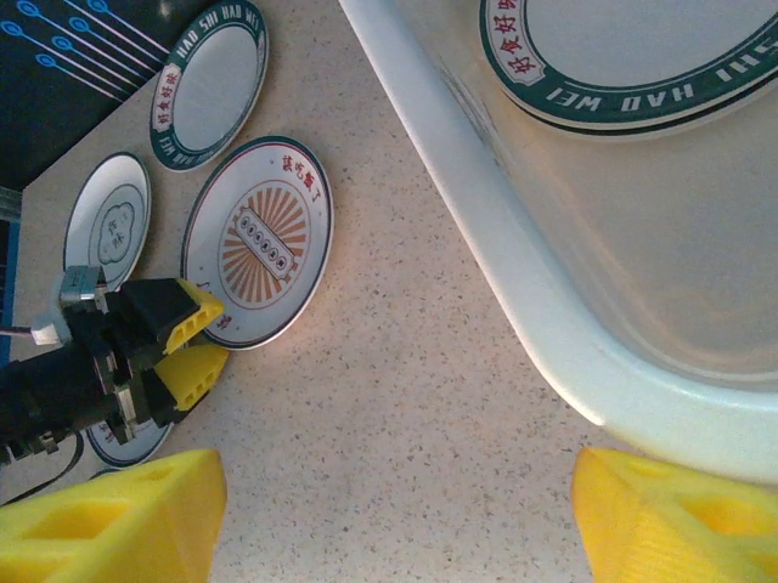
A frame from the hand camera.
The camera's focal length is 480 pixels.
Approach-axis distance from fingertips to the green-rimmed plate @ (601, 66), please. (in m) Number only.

0.215

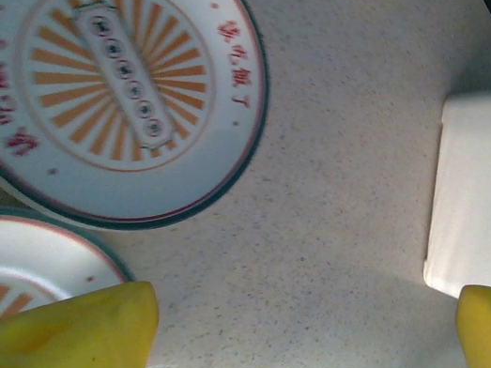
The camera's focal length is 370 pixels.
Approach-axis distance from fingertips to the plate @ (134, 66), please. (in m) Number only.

0.153

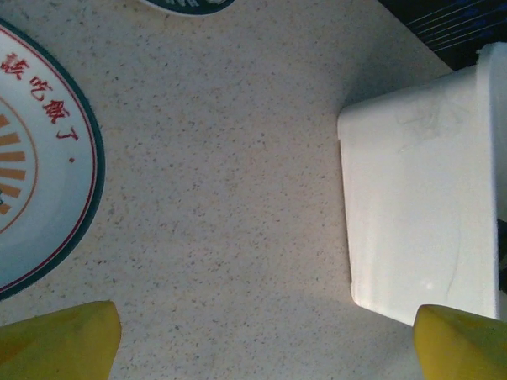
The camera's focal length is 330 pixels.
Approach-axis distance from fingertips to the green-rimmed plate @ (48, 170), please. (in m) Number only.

0.135

